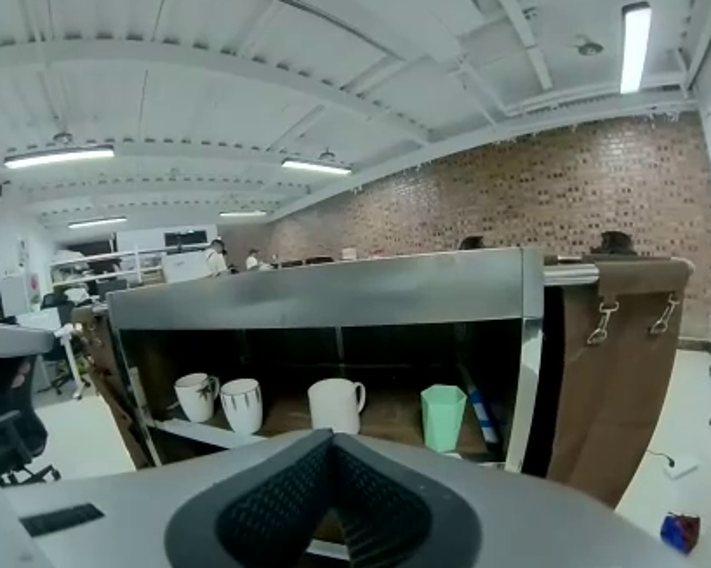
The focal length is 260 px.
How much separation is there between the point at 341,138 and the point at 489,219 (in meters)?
2.317

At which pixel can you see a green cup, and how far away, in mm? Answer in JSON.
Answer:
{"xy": [442, 419], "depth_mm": 363}

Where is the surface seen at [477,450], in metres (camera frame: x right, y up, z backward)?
(0.197, -0.261, -0.350)

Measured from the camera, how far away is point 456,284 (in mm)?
285

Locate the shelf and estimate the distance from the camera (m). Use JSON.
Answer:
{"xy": [390, 407], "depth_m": 0.512}

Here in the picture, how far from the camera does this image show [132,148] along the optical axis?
237.3cm

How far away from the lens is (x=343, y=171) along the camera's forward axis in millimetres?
3895

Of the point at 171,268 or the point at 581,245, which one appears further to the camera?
the point at 581,245

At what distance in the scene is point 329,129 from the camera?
3.226 metres

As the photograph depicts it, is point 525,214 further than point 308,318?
Yes

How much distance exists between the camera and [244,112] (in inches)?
98.57

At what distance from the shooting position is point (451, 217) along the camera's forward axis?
3.575 meters

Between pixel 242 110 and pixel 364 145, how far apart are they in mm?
1914

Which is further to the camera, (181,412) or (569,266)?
(181,412)

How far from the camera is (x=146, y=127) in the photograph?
2215 mm

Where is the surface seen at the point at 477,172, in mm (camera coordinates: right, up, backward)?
(1631, 1503, -3253)

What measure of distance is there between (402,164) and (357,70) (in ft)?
6.245

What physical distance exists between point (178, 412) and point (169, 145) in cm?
355.2

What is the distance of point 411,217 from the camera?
3991mm
